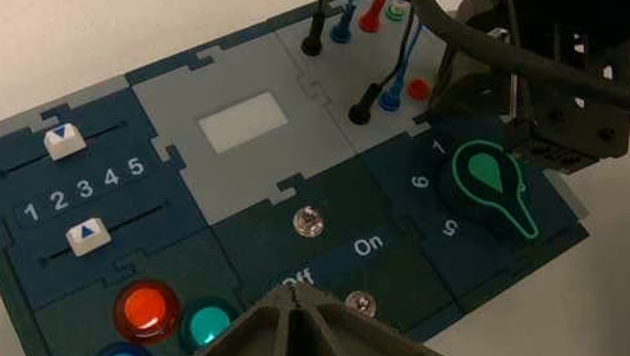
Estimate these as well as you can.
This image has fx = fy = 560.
Please tell me the depth of pixel (289, 245) as seen from the camera.
Answer: 30.1 centimeters from the camera.
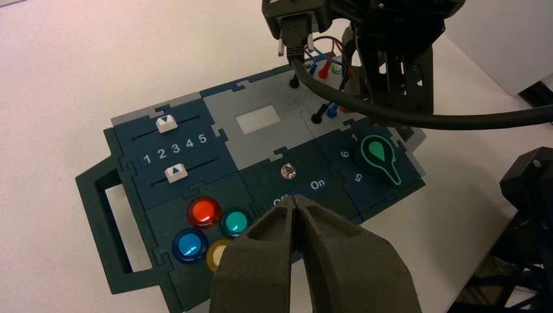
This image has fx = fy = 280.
Please tell me the depth of pixel (336, 225) as seen from the camera.
Answer: 9.7 centimeters from the camera.
